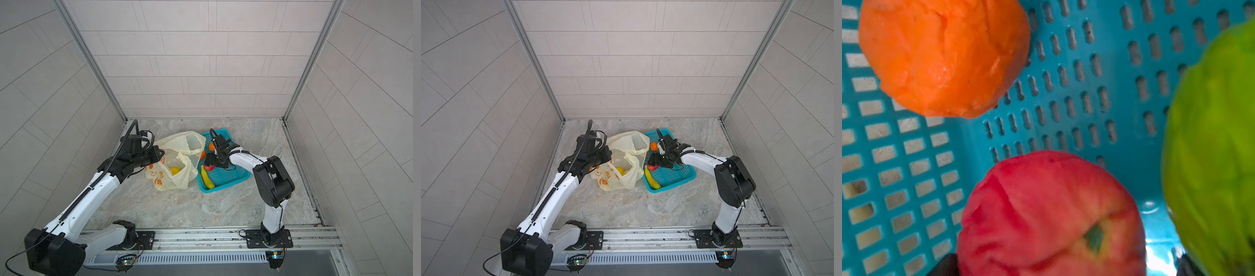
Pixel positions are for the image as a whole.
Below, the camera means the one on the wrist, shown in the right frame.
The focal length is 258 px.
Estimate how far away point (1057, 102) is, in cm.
13.4
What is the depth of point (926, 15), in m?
0.094
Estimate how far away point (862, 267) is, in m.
0.115
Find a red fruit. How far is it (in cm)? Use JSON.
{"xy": [1050, 233], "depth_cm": 7.6}
